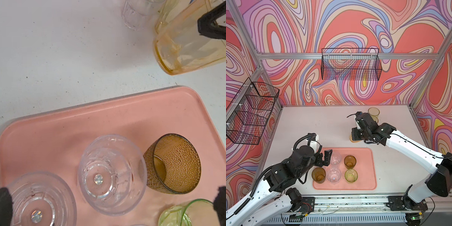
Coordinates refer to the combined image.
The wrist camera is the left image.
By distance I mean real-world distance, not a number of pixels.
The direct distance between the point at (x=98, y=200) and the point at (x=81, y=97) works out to 160mm.
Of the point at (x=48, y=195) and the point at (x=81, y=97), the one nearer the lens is the point at (x=48, y=195).
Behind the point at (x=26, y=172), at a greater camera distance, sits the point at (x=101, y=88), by 84mm.
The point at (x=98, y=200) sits 330mm from the camera.
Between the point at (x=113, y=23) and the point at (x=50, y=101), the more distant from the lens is the point at (x=113, y=23).
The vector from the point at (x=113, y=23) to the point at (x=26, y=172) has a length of 335mm.
